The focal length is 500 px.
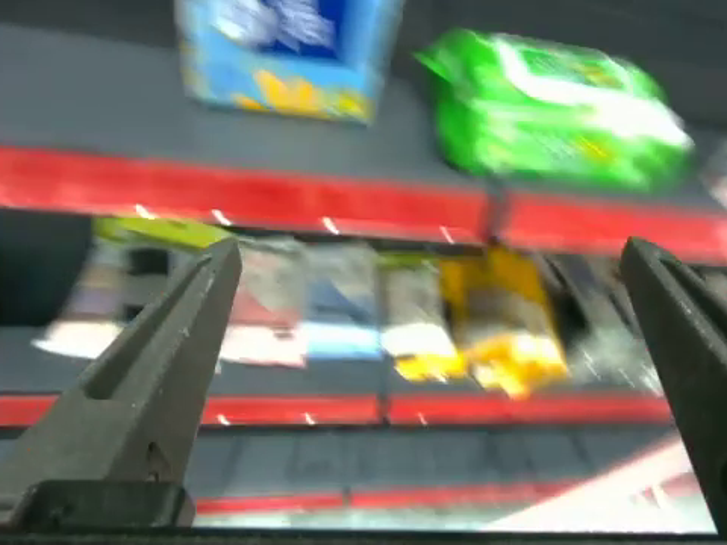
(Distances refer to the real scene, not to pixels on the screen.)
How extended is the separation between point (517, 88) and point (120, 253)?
601 millimetres

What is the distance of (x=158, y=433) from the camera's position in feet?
0.27

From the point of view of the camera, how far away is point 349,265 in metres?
0.81

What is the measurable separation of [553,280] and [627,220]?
0.49 m

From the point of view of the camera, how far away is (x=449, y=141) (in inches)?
15.57

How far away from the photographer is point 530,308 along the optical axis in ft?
2.83

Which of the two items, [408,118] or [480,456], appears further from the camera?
[480,456]

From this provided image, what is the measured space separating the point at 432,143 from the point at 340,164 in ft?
0.30

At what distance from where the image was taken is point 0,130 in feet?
1.09

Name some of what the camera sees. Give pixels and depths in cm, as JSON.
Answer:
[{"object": "flowered pack", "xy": [285, 55], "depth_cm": 35.8}]

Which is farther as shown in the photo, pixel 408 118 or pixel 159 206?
pixel 408 118

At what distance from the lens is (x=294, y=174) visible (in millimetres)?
362

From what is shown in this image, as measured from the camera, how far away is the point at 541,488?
1175 mm

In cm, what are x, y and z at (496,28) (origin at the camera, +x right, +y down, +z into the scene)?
(15.6, -28.9, 57.7)

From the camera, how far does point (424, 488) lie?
1107 mm

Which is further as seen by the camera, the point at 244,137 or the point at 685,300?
the point at 244,137

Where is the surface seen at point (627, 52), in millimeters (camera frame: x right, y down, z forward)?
(340, -284, 622)

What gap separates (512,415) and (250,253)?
0.51 m
